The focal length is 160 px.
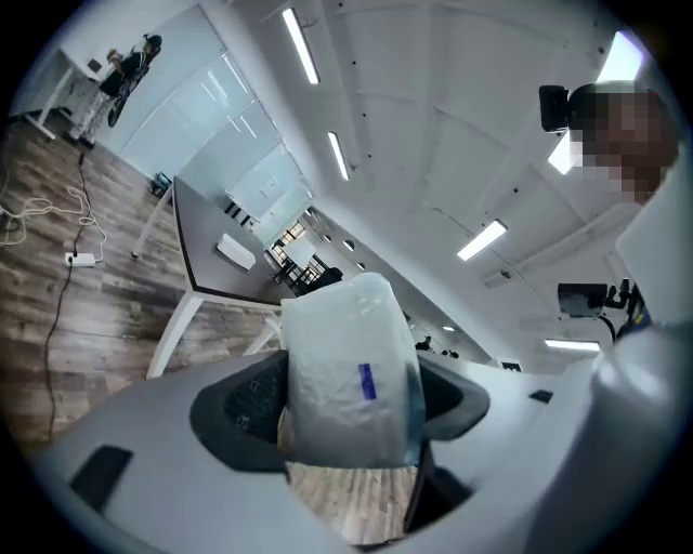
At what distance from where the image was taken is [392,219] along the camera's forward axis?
4410mm

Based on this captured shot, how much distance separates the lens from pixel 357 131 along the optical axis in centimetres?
278.6

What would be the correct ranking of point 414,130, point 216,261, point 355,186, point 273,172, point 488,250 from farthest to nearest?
point 355,186
point 273,172
point 488,250
point 414,130
point 216,261

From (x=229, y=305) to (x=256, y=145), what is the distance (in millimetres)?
3104

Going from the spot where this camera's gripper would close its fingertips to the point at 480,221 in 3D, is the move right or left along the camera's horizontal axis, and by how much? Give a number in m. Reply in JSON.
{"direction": "right", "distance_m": 2.559}

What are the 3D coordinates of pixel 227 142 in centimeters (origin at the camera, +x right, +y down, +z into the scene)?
(-214.1, -240.1, 208.6)

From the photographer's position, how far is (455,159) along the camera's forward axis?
203.1 centimetres

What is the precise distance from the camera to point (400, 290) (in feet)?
20.678

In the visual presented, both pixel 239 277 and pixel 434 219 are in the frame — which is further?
pixel 434 219

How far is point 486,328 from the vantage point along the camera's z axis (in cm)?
339.6

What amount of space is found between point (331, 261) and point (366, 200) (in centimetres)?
266.3

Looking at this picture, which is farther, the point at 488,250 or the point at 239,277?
the point at 488,250

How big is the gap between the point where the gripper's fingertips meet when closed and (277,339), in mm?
1993

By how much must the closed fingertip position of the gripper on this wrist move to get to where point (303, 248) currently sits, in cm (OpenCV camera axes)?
(-29.3, -22.9, 96.7)

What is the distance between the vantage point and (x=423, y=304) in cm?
597.9

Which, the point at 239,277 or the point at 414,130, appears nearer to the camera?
the point at 239,277

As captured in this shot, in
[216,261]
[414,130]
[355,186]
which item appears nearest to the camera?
[216,261]

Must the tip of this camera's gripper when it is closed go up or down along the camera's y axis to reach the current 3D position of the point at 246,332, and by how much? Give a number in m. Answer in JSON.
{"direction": "down", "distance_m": 0.535}

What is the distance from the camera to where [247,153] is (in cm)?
249.9

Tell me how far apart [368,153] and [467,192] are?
238.7 centimetres

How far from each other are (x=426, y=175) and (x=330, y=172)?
277.7cm

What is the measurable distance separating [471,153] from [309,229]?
5.794 metres

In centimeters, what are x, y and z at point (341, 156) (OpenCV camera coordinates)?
(-8.6, -232.5, 281.1)

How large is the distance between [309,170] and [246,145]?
1.765m

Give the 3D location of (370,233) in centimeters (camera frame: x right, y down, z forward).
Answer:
(67.4, -111.5, 432.6)

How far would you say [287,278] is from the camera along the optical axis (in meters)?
3.980

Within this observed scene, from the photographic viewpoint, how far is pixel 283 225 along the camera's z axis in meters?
4.546
